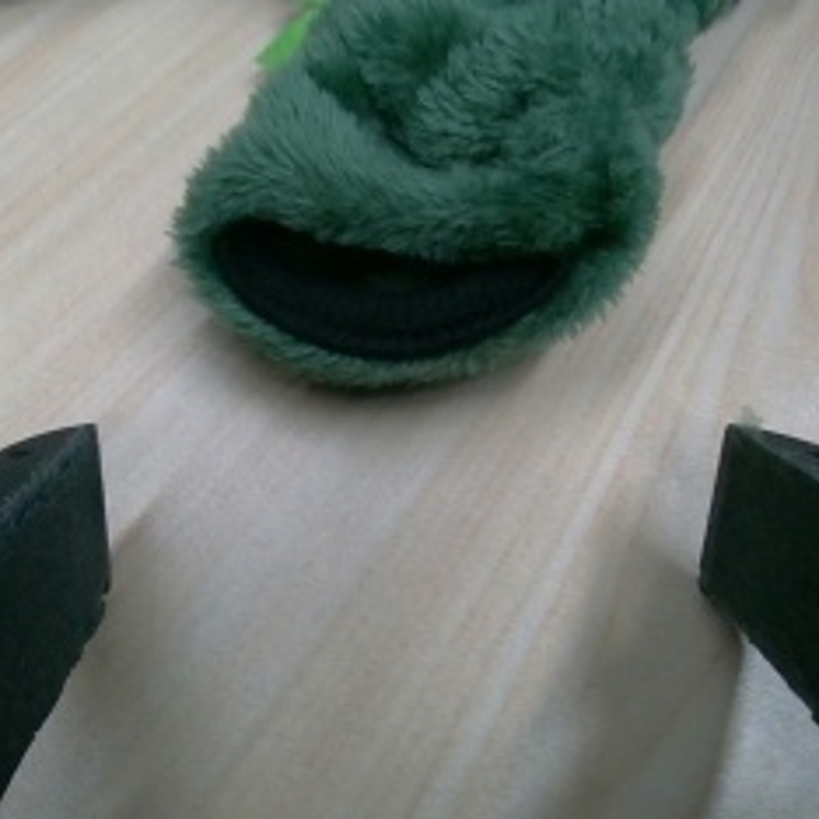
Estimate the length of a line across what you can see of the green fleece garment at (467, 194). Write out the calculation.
Physical size: about 6.3 cm
Edges: (187, 194), (659, 194)
Size in pixels = 659 - 187 = 472 px
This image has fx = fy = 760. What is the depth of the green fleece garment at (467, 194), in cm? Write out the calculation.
Distance from the camera = focal length * physical size / size in pixels = 760 * 6.3 / 472 = 10.1 cm
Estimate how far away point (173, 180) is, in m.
0.14
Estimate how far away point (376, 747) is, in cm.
9.4
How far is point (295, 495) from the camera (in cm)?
10.9
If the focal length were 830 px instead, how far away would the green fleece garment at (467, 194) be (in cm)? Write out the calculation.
Distance from the camera = focal length * physical size / size in pixels = 830 * 6.3 / 472 = 11.1 cm
